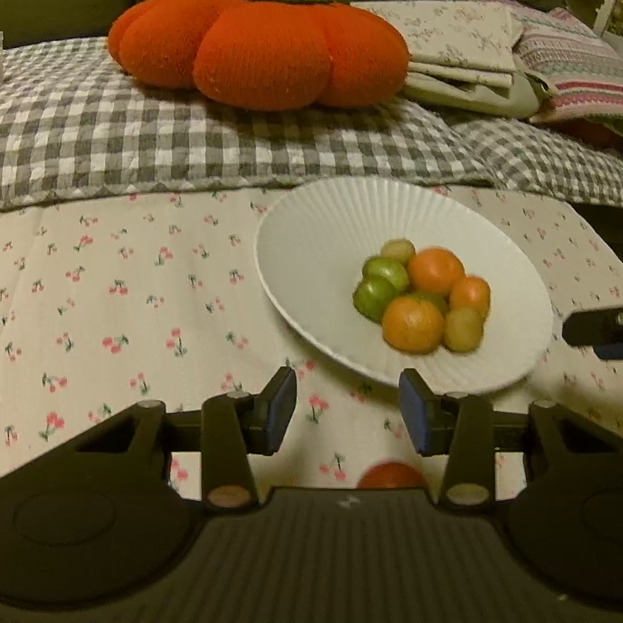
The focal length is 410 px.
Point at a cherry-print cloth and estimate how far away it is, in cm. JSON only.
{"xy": [55, 317], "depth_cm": 21.4}
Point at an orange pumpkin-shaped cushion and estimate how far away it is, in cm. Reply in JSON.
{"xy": [251, 55], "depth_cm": 30.4}
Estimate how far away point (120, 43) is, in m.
0.310
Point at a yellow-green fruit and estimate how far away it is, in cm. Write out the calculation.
Pixel: (463, 324)
Edge pixels: (462, 352), (465, 306)
Size in the image = √((465 − 462)² + (352 − 306)²) = 46 px
True size ≈ 2.8 cm
Depth = focal length × true size / size in the image = 410 × 2.8 / 46 = 25.0 cm
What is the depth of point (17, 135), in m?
0.263
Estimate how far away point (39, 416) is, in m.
0.165
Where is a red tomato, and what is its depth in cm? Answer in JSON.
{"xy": [394, 474], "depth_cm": 16.8}
